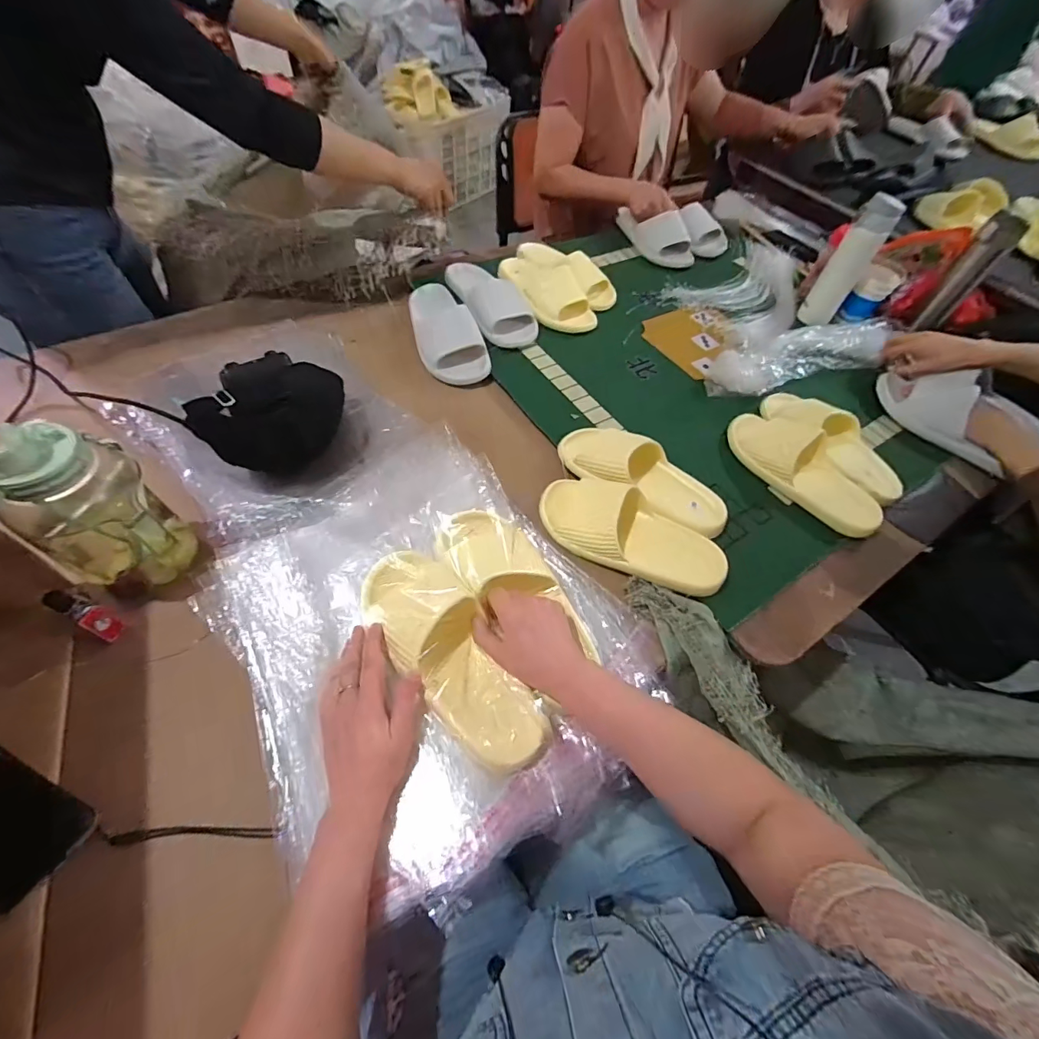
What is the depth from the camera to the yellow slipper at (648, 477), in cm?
65.0
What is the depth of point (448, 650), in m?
0.44
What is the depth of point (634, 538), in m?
0.56
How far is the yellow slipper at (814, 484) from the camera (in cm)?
68.4
